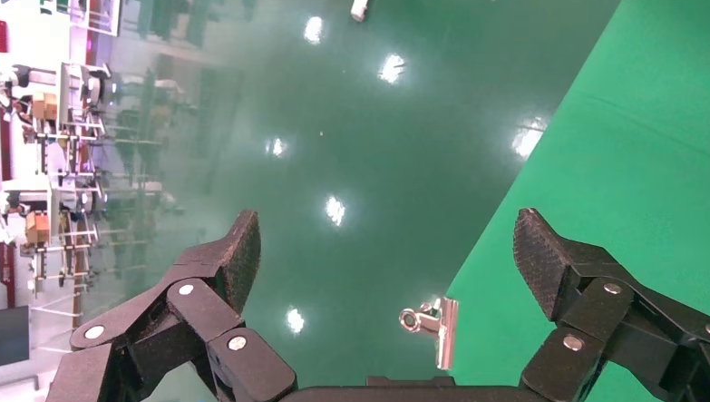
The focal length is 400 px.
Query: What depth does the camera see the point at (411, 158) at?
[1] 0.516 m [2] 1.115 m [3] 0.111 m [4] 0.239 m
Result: [1] 0.516 m
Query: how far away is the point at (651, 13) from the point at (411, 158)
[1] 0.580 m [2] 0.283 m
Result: [2] 0.283 m
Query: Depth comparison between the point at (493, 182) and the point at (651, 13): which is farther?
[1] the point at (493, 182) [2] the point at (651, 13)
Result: [1] the point at (493, 182)
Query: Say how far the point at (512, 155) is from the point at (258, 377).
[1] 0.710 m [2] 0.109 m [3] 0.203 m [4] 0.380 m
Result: [4] 0.380 m
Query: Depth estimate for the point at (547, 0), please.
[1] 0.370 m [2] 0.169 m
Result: [1] 0.370 m
